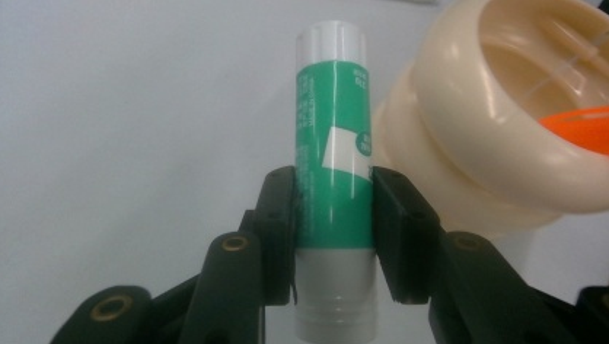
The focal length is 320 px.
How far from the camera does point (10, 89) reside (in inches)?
6.98

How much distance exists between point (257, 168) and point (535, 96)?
0.528ft

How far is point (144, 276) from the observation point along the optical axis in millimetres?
154

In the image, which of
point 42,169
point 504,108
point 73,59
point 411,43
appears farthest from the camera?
point 411,43

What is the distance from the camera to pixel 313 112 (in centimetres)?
8.3

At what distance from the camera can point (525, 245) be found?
19.7 centimetres

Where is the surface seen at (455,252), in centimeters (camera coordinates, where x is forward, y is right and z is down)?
(6.3, 3.0, 1.6)

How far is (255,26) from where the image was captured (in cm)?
22.7

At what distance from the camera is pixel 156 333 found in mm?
60

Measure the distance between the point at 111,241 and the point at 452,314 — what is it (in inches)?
6.21

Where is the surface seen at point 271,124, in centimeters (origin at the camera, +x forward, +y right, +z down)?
(19.9, -2.1, -3.0)

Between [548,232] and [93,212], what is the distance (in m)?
0.271

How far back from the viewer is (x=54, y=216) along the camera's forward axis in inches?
6.18

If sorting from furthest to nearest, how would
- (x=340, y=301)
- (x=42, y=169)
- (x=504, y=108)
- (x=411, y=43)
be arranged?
1. (x=411, y=43)
2. (x=42, y=169)
3. (x=504, y=108)
4. (x=340, y=301)

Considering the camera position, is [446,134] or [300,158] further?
[446,134]

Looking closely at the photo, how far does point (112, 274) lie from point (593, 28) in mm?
250

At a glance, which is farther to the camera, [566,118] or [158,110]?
[158,110]

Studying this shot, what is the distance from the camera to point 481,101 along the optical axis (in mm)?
109

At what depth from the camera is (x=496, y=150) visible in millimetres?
109

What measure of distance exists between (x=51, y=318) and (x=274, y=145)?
0.137 m

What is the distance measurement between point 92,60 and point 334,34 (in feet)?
0.586

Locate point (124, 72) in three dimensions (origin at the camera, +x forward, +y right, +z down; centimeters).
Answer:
(19.5, -11.2, -6.2)

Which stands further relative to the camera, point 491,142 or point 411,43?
point 411,43
